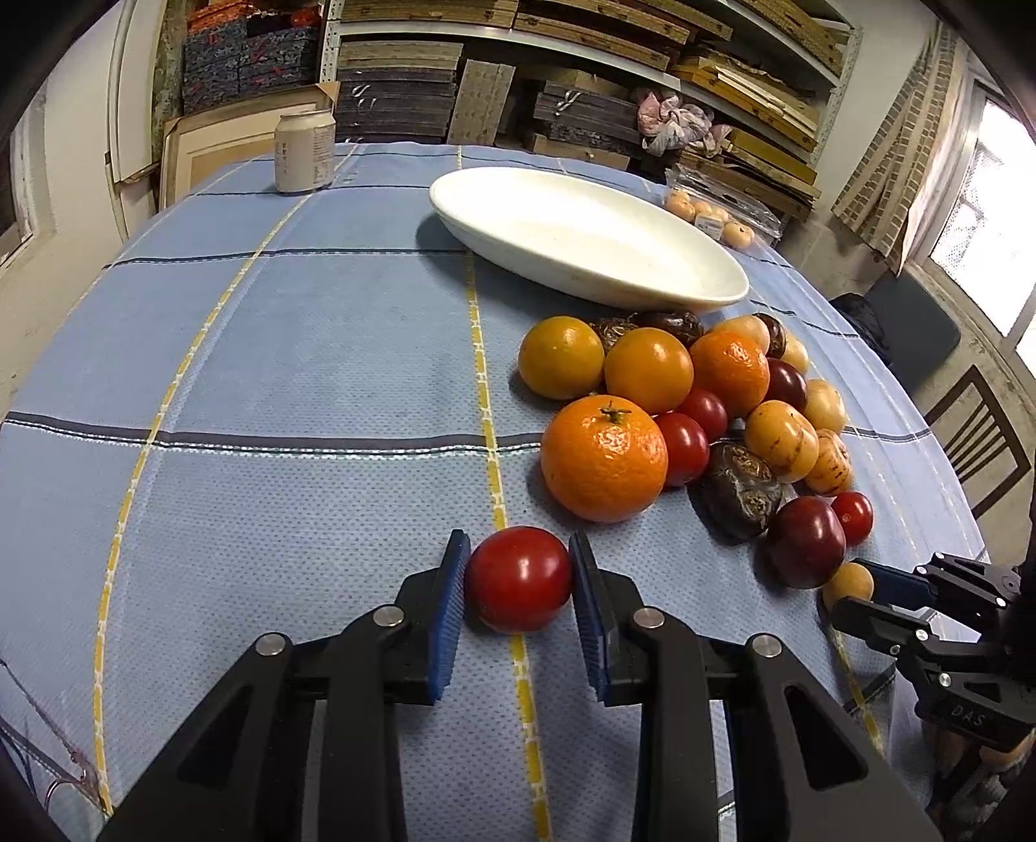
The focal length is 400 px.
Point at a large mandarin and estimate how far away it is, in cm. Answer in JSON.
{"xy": [604, 458], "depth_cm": 12.5}
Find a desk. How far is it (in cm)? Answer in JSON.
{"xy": [292, 363], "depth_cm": 16.4}
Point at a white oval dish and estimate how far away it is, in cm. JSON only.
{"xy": [583, 237], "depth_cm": 30.8}
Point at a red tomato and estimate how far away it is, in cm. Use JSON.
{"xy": [518, 578], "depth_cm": 10.0}
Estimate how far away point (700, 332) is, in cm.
20.1
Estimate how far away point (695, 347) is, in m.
0.187
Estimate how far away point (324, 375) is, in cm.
16.4
